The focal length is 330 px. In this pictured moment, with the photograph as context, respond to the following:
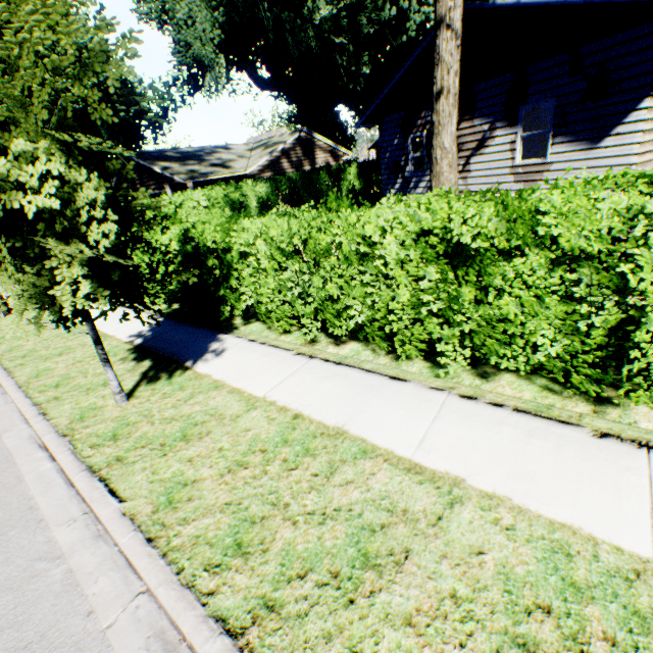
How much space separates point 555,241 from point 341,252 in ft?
8.54

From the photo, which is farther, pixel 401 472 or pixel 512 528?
pixel 401 472

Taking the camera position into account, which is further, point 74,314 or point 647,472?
point 74,314

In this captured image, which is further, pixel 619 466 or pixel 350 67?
pixel 350 67

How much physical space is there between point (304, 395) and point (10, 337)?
10.3 ft

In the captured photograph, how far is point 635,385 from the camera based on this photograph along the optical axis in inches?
149

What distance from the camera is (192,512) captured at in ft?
10.2

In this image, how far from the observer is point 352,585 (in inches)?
92.7

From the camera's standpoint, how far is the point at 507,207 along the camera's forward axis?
3.40 m

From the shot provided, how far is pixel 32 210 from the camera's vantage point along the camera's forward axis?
260 centimetres

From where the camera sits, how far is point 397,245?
13.7 feet

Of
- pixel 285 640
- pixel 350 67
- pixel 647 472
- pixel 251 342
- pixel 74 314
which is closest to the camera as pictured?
pixel 285 640

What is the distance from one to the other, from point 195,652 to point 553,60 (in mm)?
13220

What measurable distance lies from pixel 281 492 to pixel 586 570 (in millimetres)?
2388

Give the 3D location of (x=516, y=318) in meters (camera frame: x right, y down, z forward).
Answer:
(2.15, -0.09, 3.69)

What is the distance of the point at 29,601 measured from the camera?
274 cm

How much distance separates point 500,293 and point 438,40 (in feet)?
24.6

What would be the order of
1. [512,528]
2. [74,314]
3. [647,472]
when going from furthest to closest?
[74,314], [647,472], [512,528]

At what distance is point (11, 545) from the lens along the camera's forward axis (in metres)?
3.25

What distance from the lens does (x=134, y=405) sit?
4.95m

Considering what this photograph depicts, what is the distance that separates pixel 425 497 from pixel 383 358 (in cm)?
251

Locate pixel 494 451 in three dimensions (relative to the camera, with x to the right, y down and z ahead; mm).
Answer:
(1633, 1216, 3176)

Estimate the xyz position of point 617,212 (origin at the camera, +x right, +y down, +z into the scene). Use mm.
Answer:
(2755, -1076, 3088)
